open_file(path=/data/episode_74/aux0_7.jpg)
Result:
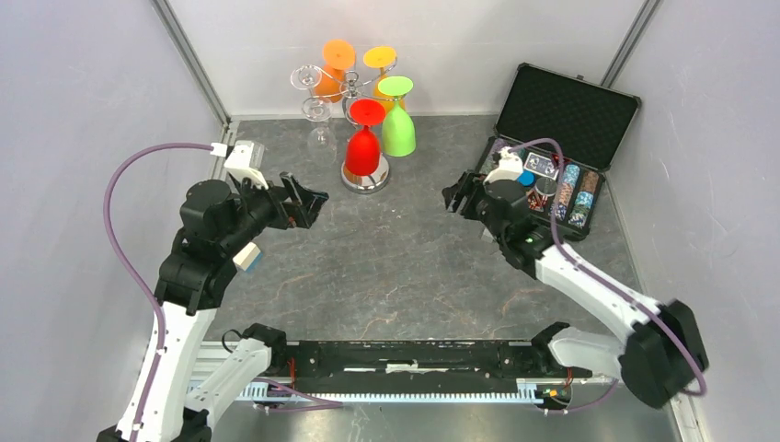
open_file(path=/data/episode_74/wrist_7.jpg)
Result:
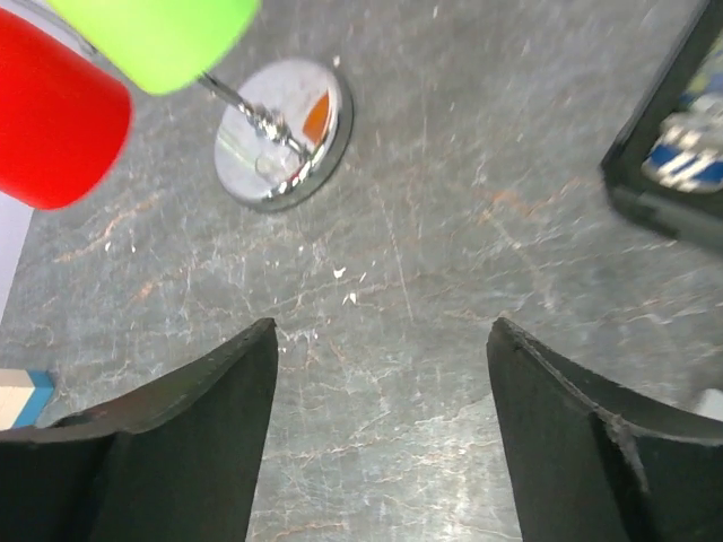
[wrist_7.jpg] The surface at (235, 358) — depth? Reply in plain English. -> I'd estimate 11.1cm.
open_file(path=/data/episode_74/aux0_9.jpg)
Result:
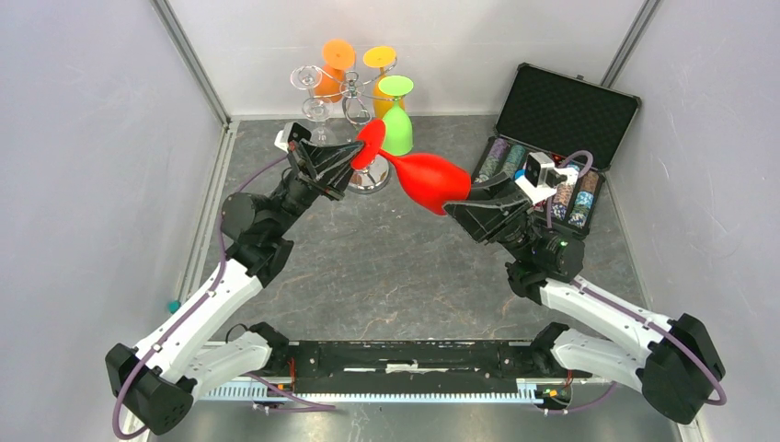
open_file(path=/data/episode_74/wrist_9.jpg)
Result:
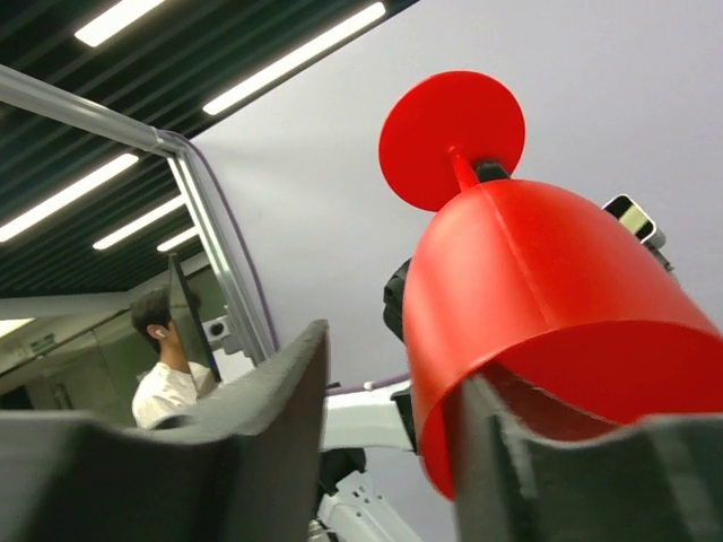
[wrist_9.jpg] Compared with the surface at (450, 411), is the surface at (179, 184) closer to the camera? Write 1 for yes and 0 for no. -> 0
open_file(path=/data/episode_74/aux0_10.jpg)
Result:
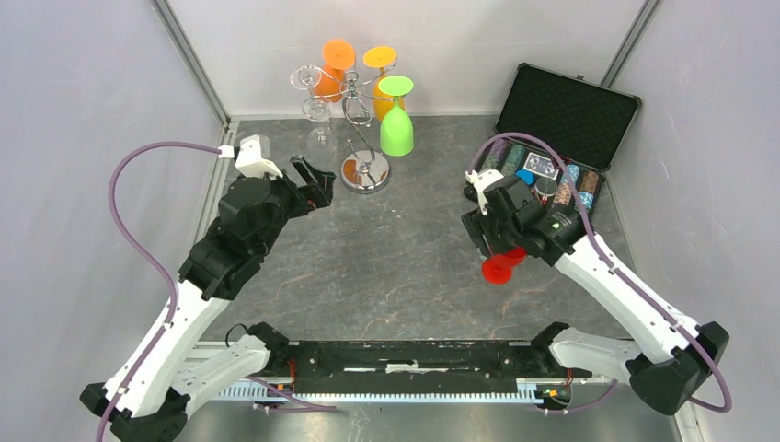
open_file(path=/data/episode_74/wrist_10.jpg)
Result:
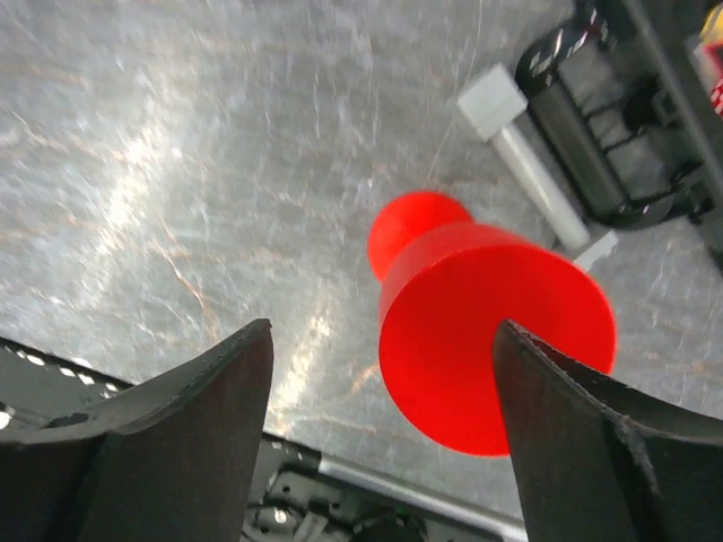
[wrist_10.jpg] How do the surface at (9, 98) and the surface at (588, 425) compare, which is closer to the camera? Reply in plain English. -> The surface at (588, 425) is closer.
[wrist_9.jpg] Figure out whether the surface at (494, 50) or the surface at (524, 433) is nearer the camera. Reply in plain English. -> It's the surface at (524, 433).
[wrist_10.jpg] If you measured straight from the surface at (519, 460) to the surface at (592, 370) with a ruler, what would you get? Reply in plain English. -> About 3.4cm.
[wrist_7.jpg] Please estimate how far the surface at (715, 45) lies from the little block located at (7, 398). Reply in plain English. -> About 64.4cm apart.
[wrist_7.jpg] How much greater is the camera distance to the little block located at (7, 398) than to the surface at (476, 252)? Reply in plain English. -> Something like 17.4cm.
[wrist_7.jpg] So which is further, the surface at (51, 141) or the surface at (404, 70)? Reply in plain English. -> The surface at (404, 70) is farther.
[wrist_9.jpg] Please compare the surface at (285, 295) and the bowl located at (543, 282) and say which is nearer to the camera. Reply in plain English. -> That would be the bowl located at (543, 282).
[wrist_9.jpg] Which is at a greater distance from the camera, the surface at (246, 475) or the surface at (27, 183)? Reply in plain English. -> The farther one is the surface at (27, 183).
